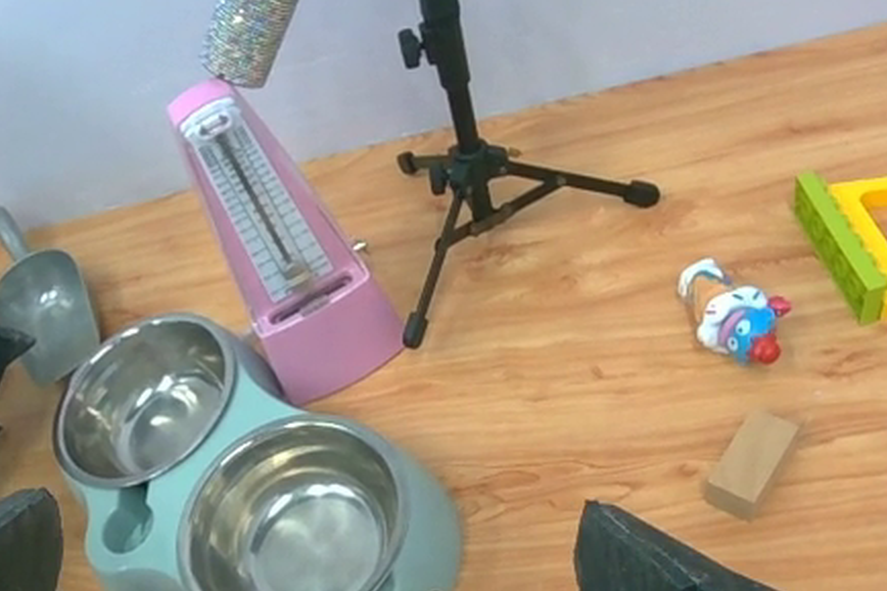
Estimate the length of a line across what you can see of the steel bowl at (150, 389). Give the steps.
Physical size ≈ 13.2 cm
Edge pixels: (70, 475), (217, 327)
Size in the image = sqrt((217 - 70)^2 + (475 - 327)^2) = 209 px
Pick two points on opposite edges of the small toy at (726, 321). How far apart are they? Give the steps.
Physical size ≈ 4.1 cm
Edge pixels: (711, 350), (747, 284)
Size in the image = sqrt((747 - 711)^2 + (350 - 284)^2) = 75 px
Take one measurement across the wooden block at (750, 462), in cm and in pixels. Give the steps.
Physical size ≈ 5.6 cm
Edge pixels: (724, 509), (777, 415)
Size in the image = sqrt((777 - 724)^2 + (509 - 415)^2) = 108 px
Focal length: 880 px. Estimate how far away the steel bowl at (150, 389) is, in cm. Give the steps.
Distance = focal length * physical size / size in the image = 880 * 13.2 / 209 = 55.6 cm
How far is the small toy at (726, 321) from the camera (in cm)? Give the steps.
Distance = focal length * physical size / size in the image = 880 * 4.1 / 75 = 48.1 cm
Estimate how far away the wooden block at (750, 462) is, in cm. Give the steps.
Distance = focal length * physical size / size in the image = 880 * 5.6 / 108 = 45.6 cm
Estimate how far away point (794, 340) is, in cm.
49.7
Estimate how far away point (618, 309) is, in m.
0.547
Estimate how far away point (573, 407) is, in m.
0.519
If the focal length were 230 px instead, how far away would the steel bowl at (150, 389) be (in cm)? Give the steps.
Distance = focal length * physical size / size in the image = 230 * 13.2 / 209 = 14.5 cm
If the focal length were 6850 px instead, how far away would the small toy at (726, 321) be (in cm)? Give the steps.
Distance = focal length * physical size / size in the image = 6850 * 4.1 / 75 = 374.5 cm
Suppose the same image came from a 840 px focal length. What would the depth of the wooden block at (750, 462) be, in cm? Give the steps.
Distance = focal length * physical size / size in the image = 840 * 5.6 / 108 = 43.6 cm
